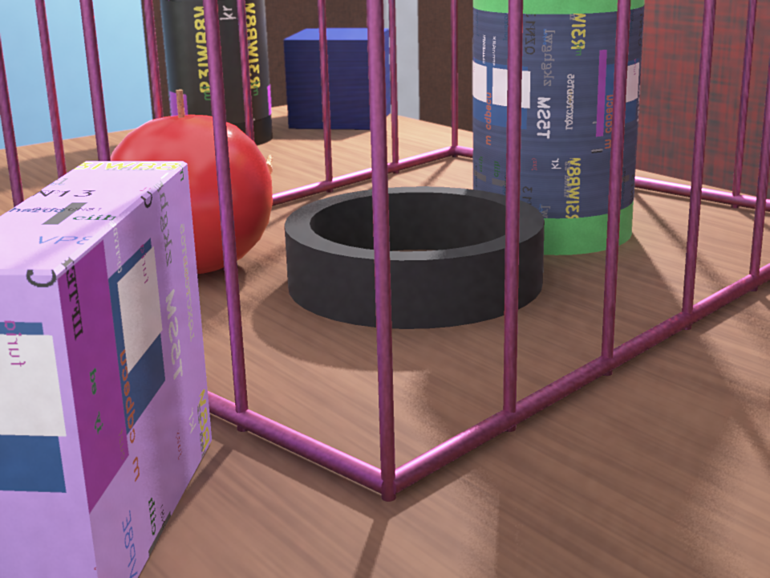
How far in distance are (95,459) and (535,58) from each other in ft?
0.843

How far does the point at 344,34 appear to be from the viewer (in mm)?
674

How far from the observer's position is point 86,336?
201mm

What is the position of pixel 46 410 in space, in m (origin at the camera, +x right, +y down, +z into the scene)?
(-0.061, 0.022, 0.197)

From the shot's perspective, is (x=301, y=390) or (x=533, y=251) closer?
(x=301, y=390)

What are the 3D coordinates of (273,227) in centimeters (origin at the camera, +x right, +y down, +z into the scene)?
(-4.9, -2.7, 47.5)

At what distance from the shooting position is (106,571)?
0.213 m

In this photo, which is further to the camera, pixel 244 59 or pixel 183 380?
pixel 244 59

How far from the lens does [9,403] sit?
0.646 feet

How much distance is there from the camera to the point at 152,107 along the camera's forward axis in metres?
3.465

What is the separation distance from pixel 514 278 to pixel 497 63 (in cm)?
16.3

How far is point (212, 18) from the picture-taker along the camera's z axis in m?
0.257

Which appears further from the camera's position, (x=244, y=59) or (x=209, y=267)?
(x=244, y=59)

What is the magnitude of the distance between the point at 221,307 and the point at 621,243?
16.5cm

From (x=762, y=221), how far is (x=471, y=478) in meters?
0.170

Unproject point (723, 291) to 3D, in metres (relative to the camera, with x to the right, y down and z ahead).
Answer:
(0.115, 0.001, 0.369)

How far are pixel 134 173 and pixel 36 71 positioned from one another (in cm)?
76.9

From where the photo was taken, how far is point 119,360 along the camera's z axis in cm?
21.9

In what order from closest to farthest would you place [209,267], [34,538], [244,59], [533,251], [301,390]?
[34,538], [301,390], [533,251], [209,267], [244,59]

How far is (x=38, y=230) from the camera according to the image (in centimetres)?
21.0

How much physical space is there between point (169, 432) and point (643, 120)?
61.3cm

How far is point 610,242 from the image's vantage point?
0.308 metres

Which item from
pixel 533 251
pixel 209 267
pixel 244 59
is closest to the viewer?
pixel 533 251
